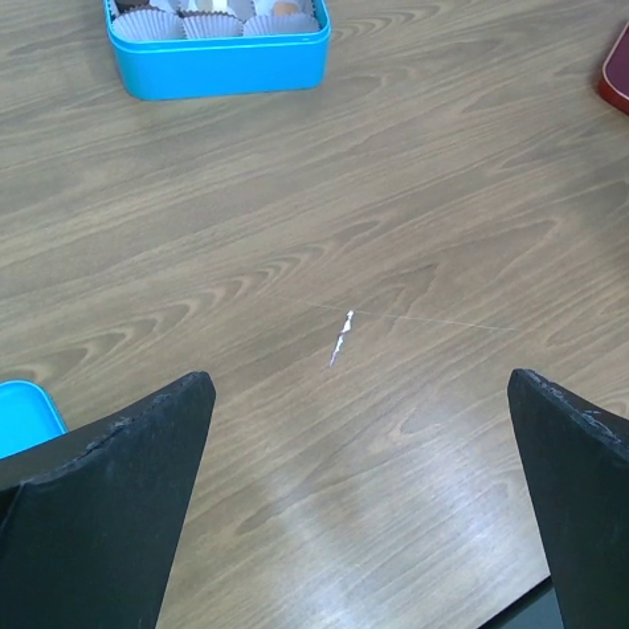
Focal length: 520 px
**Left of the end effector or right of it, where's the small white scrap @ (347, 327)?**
left

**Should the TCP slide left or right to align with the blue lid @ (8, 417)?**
left

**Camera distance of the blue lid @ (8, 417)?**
344 millimetres

